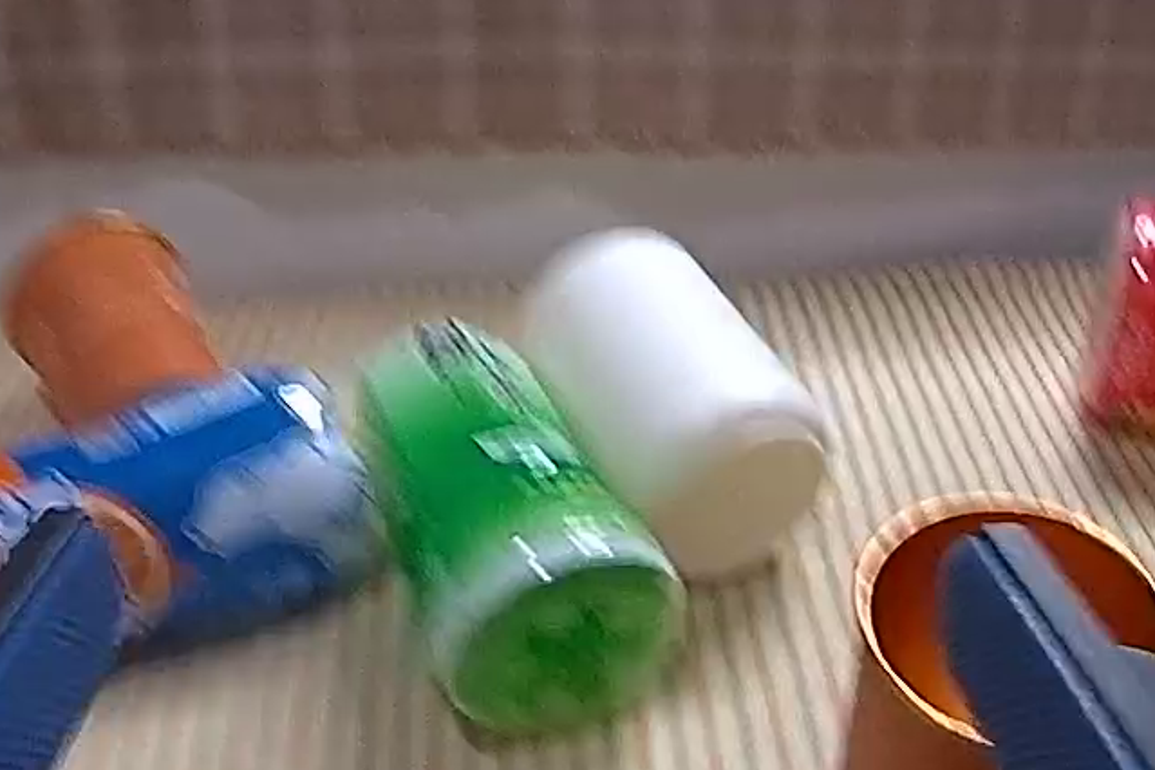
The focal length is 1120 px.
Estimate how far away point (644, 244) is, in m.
0.364
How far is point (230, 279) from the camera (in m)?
0.477
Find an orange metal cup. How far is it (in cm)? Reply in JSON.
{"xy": [98, 311], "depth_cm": 35.0}
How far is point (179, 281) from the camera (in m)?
0.384
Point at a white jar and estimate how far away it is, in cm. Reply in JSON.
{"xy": [691, 418], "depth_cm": 30.0}
